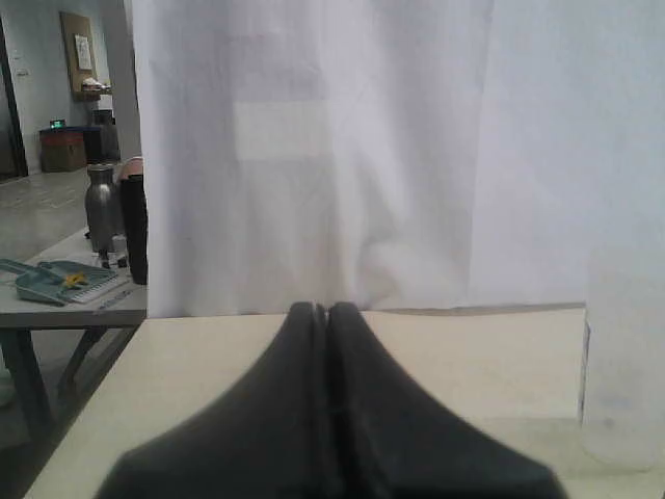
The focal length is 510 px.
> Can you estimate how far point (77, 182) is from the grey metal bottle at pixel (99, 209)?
~392.9 cm.
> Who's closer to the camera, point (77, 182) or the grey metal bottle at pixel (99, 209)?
The grey metal bottle at pixel (99, 209).
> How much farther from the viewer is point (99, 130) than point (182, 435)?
~433.0 cm.
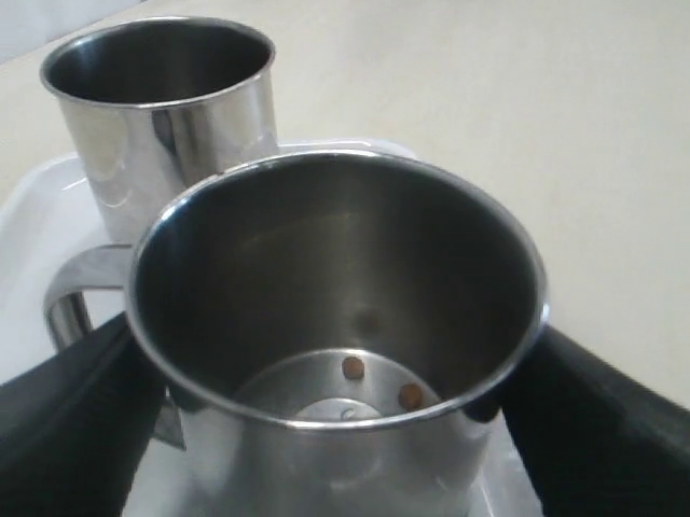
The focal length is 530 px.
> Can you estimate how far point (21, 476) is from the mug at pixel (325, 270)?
~9.8 cm.
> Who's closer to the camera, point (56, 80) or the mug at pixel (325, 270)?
The mug at pixel (325, 270).
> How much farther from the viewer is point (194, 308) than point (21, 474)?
~6.9 cm.
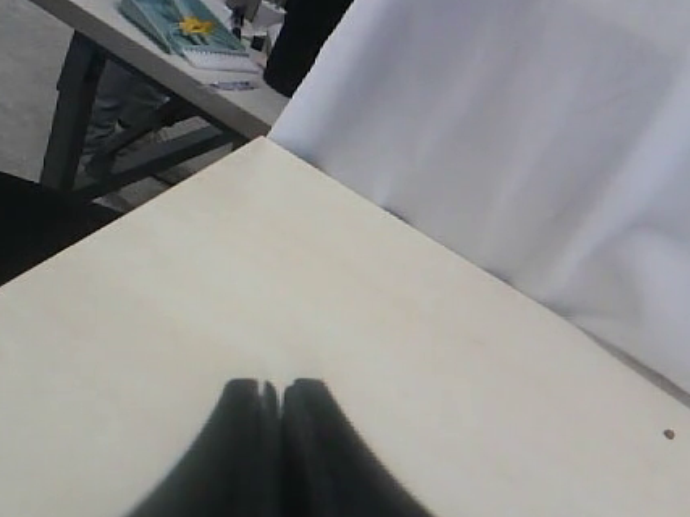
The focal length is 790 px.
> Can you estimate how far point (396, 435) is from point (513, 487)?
~7.7 cm.
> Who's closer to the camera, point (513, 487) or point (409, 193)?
Point (513, 487).
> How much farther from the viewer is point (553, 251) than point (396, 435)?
~23.1 cm.
